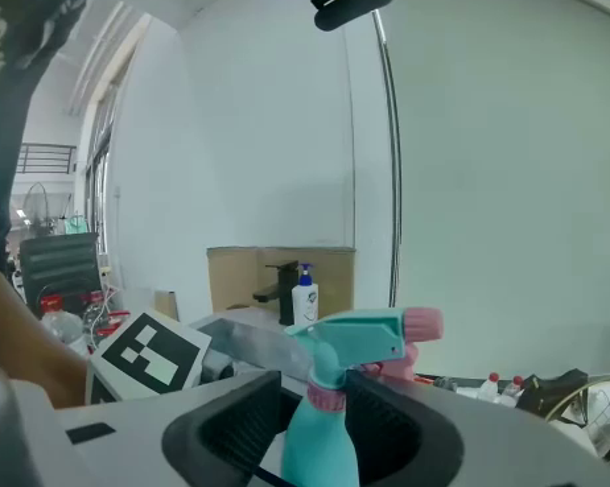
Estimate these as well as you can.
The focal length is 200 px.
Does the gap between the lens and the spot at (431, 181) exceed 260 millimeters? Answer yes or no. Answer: Yes.
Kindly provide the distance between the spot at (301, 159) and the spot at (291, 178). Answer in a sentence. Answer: My estimate is 68 millimeters.
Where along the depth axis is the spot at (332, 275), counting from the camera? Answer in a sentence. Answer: The depth is 530 millimeters.
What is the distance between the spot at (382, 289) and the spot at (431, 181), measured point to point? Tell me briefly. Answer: ~409 millimeters
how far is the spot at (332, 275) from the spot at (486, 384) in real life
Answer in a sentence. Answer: That's roughly 641 millimeters.
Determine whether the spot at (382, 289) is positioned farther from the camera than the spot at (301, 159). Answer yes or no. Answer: No.
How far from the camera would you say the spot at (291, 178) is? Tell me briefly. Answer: Estimated at 614 millimeters.
